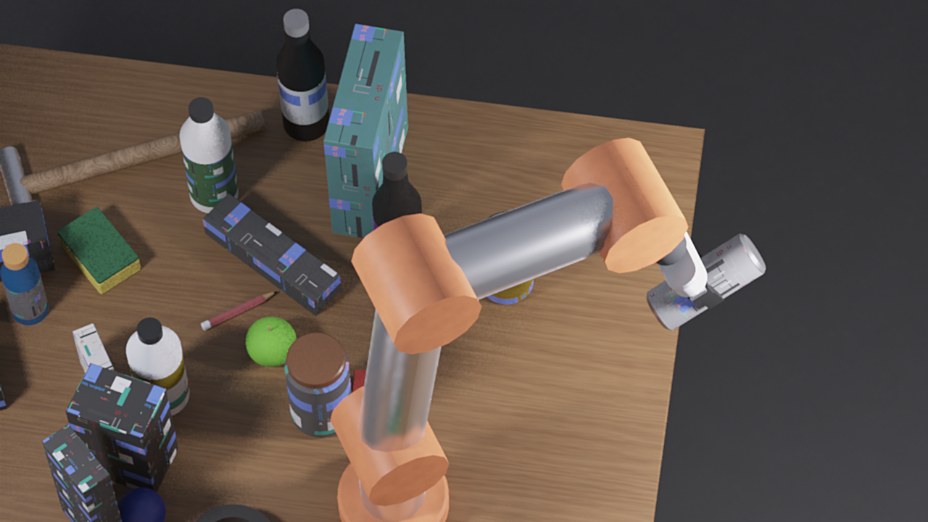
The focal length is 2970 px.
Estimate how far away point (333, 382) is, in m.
3.467
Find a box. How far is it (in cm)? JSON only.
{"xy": [80, 479], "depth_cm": 334.6}
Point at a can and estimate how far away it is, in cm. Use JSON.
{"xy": [721, 275], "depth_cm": 337.4}
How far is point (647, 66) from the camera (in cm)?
462.8
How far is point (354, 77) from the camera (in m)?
3.573
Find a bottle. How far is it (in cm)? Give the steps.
Position in the image: (301, 81)
Opposite edges: (278, 77), (325, 72)
Apparent span = sqrt((325 - 278)^2 + (77 - 72)^2) = 47 px
Physical span: about 5.8 cm
Distance from the camera = focal length * physical span / apparent span = 2970 * 5.8 / 47 = 366.5 cm
